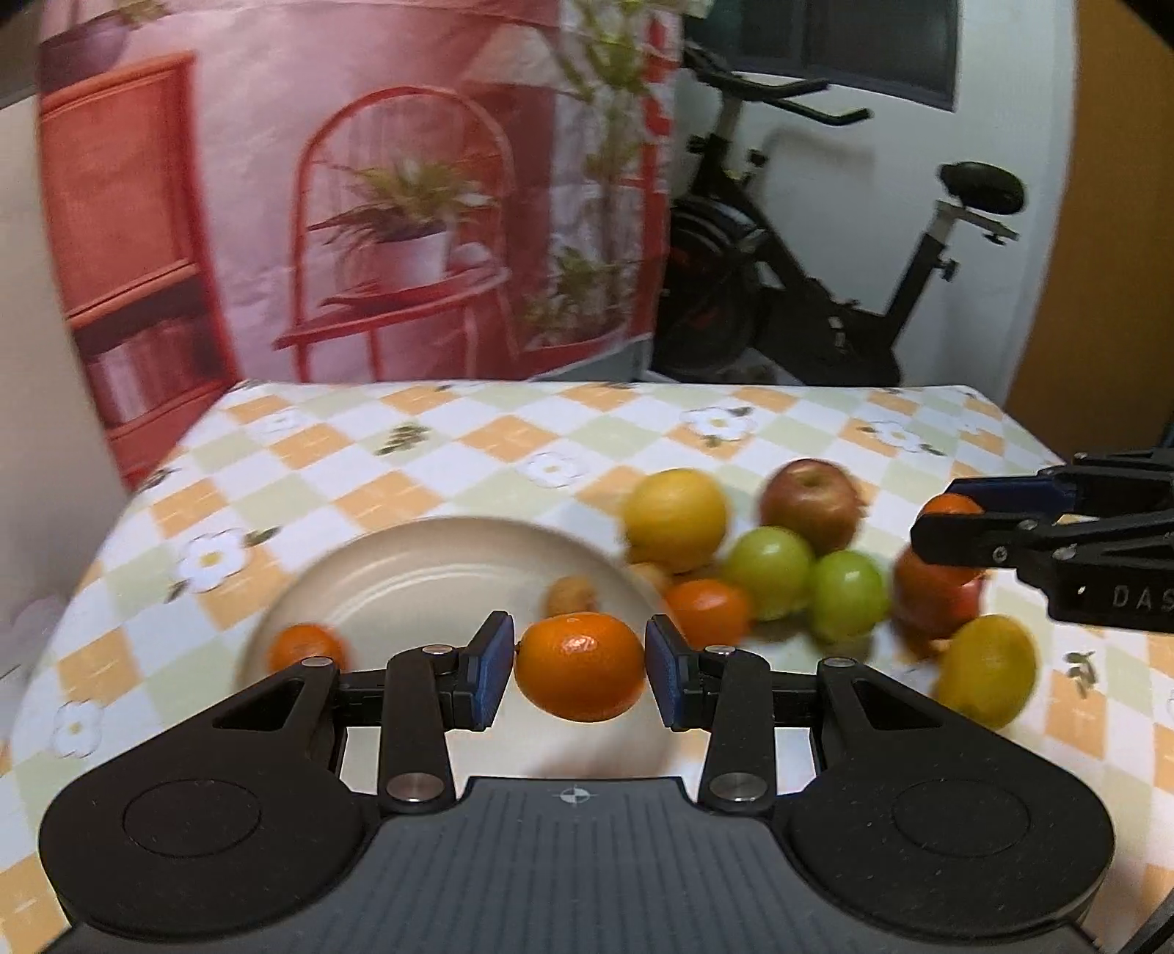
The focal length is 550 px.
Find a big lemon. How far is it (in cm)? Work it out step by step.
Position in the image: (674, 514)
Edge pixels: (622, 521), (727, 521)
Apparent span = 727 - 622 = 105 px
Actual span ≈ 5.5 cm
Distance = focal length * actual span / apparent span = 550 * 5.5 / 105 = 28.8 cm
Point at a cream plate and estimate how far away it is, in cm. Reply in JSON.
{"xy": [425, 581], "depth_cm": 27.4}
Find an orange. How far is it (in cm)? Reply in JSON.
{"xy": [580, 664], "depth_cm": 14.3}
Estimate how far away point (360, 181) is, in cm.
64.7
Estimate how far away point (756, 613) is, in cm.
25.7
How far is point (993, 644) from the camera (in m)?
0.193
